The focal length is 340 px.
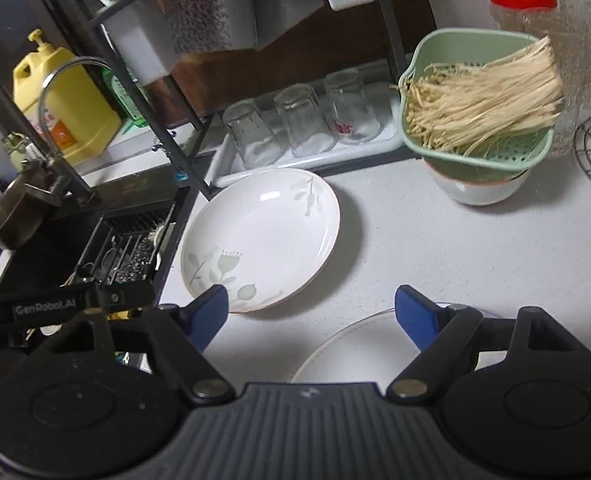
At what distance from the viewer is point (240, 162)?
49.3cm

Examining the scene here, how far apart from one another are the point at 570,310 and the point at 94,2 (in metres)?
0.549

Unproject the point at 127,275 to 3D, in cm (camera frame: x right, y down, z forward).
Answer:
(-29.3, 6.7, 53.5)

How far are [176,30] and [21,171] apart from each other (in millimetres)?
803

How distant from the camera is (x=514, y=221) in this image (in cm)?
28.4

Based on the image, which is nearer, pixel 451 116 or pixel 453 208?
pixel 451 116

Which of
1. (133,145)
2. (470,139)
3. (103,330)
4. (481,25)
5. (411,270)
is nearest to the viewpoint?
(103,330)

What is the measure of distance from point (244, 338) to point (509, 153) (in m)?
0.296

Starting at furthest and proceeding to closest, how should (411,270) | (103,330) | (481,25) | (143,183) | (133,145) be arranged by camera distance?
(133,145), (143,183), (481,25), (411,270), (103,330)

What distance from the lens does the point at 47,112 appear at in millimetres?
544

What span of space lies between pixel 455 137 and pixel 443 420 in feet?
0.881

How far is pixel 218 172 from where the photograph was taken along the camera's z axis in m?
0.472

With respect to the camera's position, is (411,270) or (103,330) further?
(411,270)

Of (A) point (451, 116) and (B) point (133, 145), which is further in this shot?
(B) point (133, 145)

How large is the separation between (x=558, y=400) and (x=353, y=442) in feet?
0.129

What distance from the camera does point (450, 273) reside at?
11.20 inches

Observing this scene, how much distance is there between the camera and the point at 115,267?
0.610 meters

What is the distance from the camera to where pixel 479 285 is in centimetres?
26.6

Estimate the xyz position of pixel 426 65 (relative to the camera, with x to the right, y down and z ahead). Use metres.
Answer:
(0.126, -0.167, 0.276)

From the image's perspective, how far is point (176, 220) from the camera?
20.32 inches

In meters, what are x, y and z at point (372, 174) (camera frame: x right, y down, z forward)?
(0.091, -0.078, 0.390)

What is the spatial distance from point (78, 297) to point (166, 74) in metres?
0.263

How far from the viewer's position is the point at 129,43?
0.284m
